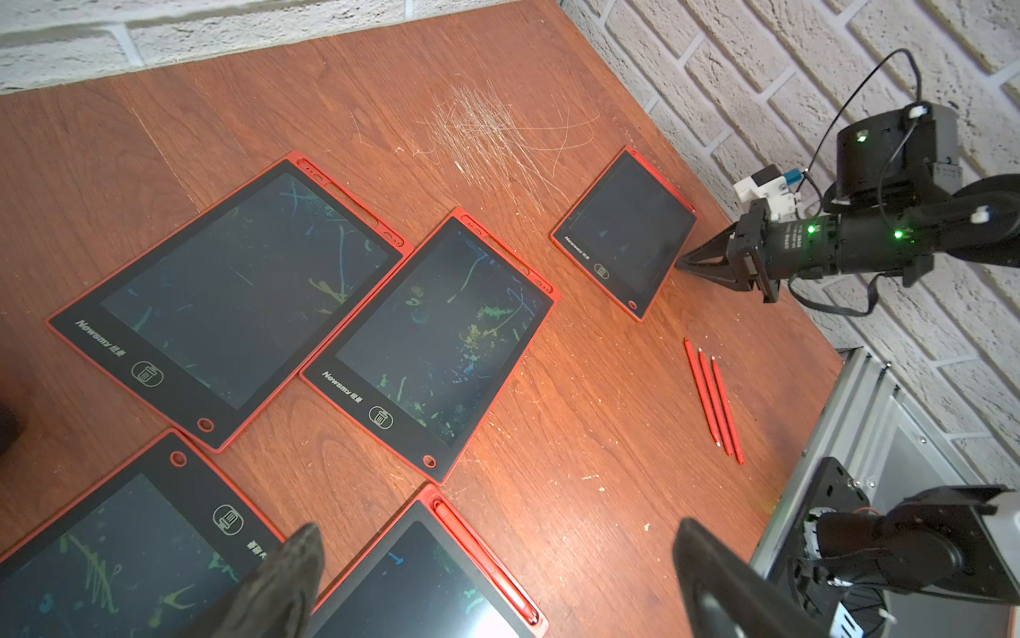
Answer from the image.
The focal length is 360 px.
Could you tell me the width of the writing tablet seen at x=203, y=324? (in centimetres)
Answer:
14.3
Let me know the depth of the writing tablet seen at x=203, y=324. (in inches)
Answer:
10.8
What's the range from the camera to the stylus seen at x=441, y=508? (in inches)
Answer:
11.3
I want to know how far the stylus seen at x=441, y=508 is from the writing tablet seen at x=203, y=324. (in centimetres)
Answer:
22.7
